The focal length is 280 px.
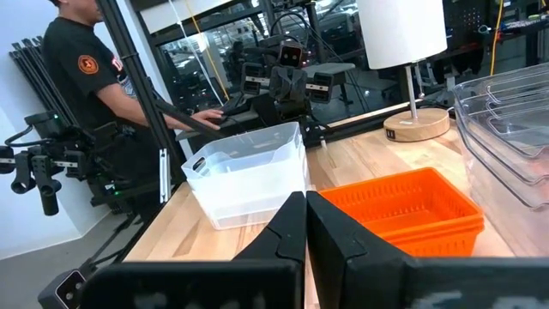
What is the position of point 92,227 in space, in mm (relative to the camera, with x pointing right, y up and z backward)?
(-1855, -733, -2714)

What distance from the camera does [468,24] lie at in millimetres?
2124

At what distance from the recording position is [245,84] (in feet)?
1.851

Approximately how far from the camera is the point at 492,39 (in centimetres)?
211.3

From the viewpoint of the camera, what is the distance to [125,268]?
0.034 meters

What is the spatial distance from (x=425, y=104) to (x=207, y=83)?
10.738 ft

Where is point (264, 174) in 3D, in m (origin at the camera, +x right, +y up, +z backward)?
(-0.023, -0.032, -0.429)

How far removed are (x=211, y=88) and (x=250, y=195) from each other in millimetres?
3393

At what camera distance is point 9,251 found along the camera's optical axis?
2.518 metres

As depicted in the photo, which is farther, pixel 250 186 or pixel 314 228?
pixel 250 186

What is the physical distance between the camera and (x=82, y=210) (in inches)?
104.57

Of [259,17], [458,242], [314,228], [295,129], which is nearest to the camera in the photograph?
[314,228]

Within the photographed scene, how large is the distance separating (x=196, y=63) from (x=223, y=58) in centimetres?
36.8

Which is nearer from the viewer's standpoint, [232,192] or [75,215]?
[232,192]

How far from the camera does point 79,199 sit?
8.662 ft

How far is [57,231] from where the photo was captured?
2.523 m

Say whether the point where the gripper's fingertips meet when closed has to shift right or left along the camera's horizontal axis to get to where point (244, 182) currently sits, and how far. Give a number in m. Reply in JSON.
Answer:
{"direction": "left", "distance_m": 0.065}

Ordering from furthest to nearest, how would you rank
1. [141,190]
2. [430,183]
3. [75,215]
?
[75,215]
[141,190]
[430,183]

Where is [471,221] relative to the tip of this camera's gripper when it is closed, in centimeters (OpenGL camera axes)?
(16.4, -4.4, -14.1)

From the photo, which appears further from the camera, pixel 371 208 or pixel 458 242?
pixel 371 208

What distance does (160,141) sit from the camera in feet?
2.426

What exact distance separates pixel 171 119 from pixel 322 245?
764 mm

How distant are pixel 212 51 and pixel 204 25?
326 millimetres

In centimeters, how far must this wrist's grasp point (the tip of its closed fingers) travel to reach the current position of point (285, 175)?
32.0

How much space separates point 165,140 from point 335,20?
10.411 ft

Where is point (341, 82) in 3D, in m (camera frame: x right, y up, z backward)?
(0.252, 0.287, -1.118)

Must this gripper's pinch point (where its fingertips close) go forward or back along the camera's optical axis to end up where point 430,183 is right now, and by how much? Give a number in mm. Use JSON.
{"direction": "forward", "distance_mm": 231}
